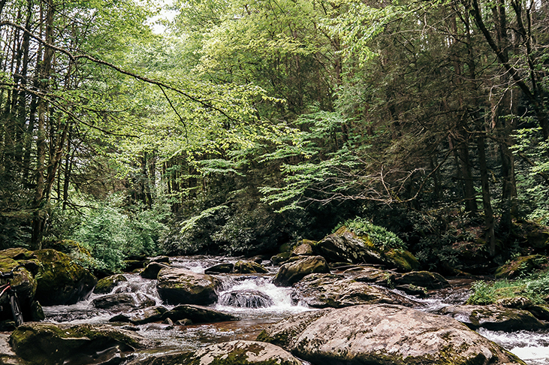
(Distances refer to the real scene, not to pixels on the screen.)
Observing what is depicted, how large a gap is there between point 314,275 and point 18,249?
353 inches

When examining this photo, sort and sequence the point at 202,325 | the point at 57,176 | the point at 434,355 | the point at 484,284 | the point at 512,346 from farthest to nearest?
the point at 57,176 > the point at 484,284 > the point at 202,325 > the point at 512,346 > the point at 434,355

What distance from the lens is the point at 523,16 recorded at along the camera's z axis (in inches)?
723

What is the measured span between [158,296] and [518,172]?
55.7ft

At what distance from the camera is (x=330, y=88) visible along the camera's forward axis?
20.9 metres

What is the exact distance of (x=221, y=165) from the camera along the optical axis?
2002cm

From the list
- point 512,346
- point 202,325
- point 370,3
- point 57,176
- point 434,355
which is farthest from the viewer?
point 370,3

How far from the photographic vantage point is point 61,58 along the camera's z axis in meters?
12.0

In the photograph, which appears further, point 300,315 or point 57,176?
point 57,176

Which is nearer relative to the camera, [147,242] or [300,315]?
[300,315]

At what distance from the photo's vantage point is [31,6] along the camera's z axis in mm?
11326

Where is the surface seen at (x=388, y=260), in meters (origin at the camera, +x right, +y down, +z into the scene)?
(4.19, 2.93, 14.00)

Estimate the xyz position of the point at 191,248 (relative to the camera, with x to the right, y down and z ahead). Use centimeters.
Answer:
(-507, 407, 2171)

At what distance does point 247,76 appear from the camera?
20015 millimetres

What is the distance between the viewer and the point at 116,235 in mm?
15144

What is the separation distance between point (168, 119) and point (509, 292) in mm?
9158

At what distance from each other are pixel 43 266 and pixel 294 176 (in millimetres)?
10205

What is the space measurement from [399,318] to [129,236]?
1545cm

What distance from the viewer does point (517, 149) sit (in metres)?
11.5

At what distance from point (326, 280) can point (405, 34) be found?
968cm

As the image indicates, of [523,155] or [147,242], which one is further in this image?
[147,242]

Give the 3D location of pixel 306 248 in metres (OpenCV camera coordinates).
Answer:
(1.32, 2.86, 15.65)

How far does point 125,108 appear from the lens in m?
9.87
